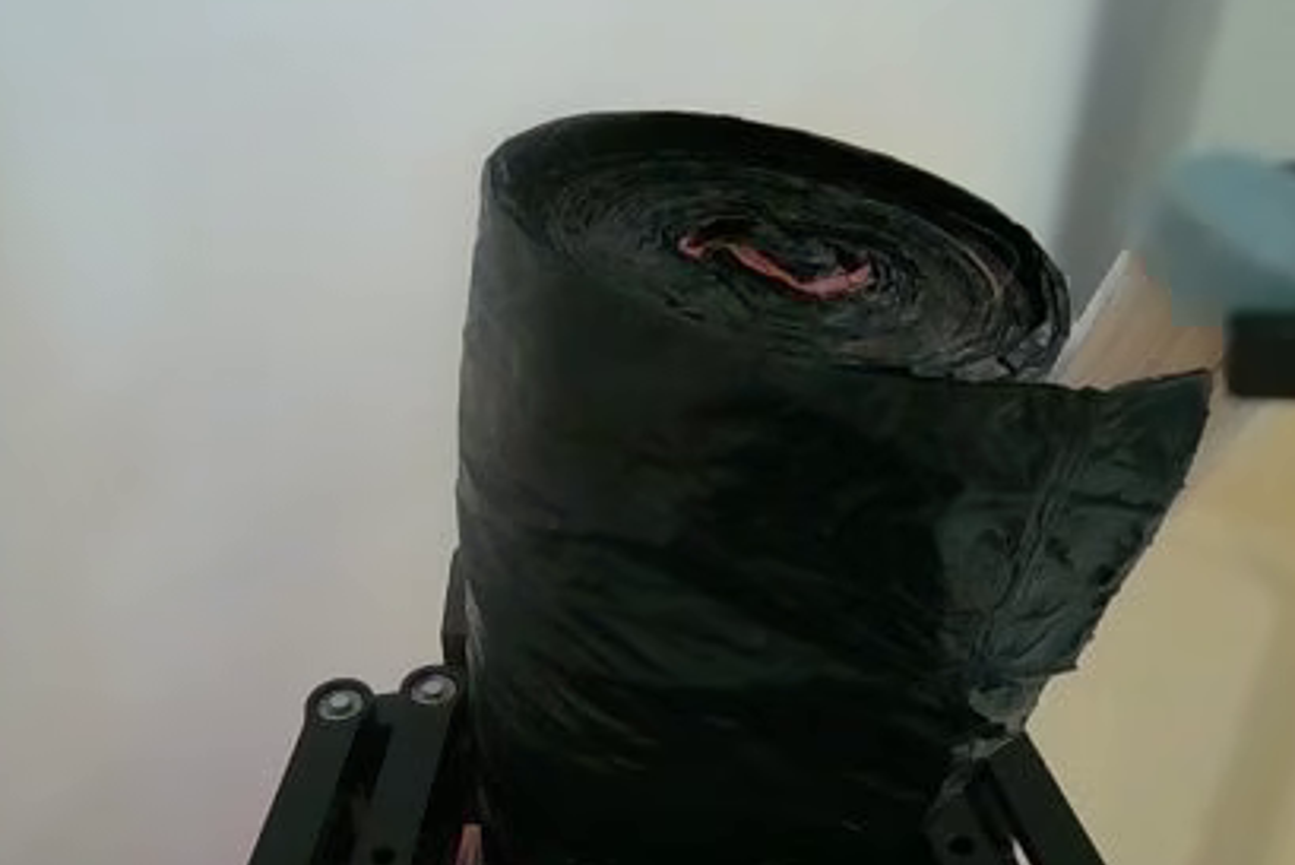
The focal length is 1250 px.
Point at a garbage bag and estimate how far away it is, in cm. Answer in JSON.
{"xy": [793, 533], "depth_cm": 9.2}
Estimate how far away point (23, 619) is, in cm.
25.7
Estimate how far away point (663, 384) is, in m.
0.088
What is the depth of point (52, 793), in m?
0.275
